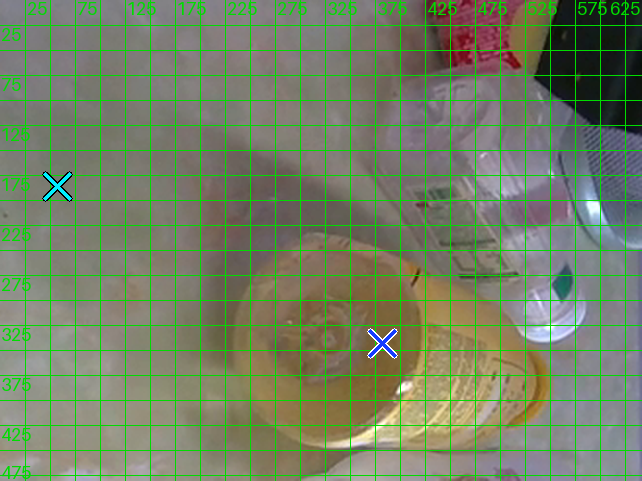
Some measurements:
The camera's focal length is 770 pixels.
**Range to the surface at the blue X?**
223 mm

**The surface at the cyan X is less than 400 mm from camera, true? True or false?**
True

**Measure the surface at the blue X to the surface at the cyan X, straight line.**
104 mm

